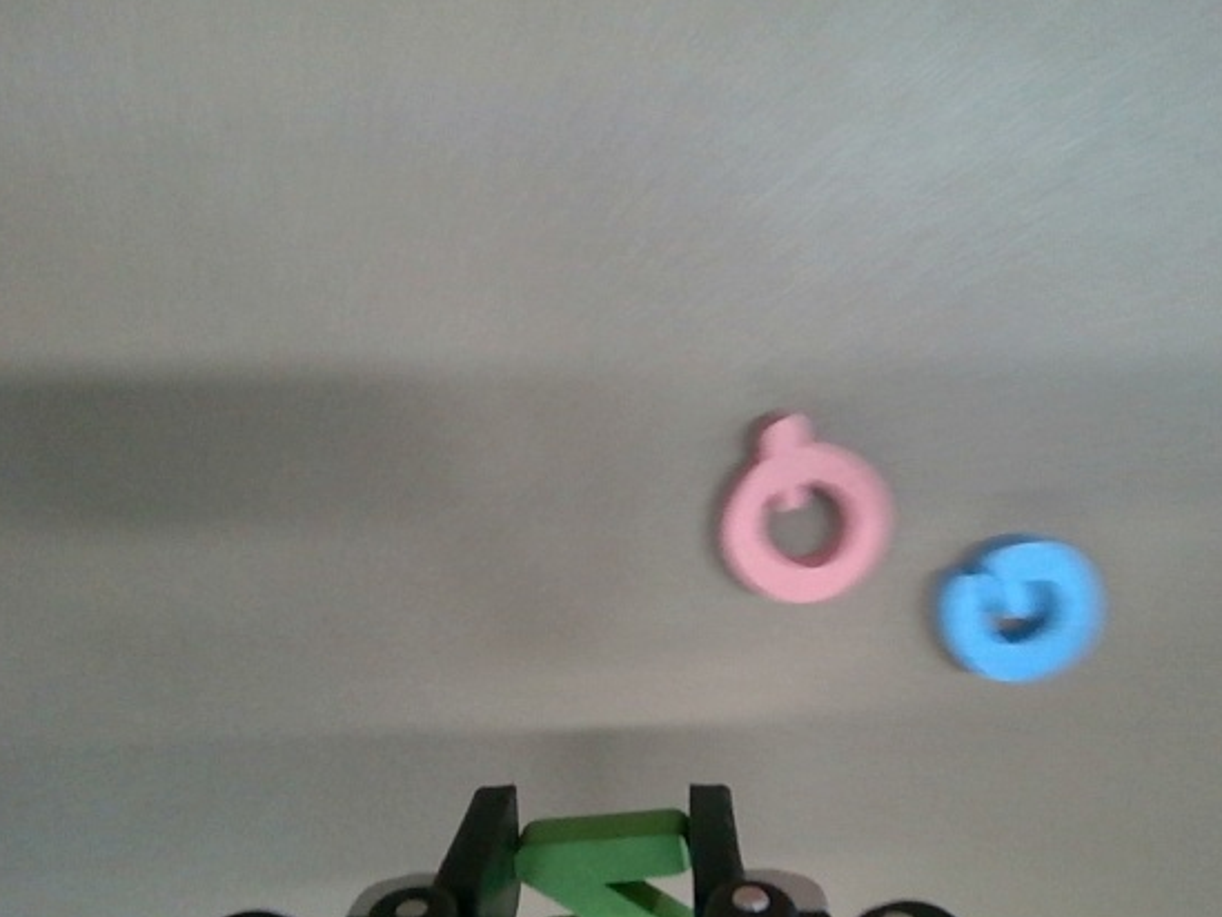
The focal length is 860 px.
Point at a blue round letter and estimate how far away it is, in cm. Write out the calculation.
Position in the image: (1020, 610)
Edge pixels: (1020, 537), (1020, 682)
Apparent span = 682 - 537 = 145 px
Actual span ≈ 3.2 cm
Distance from the camera = focal length · actual span / apparent span = 860 · 3.2 / 145 = 19.0 cm
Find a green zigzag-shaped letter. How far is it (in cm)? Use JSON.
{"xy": [604, 898], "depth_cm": 15.0}
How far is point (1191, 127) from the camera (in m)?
0.17
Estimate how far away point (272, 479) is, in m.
0.17
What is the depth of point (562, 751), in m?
0.19
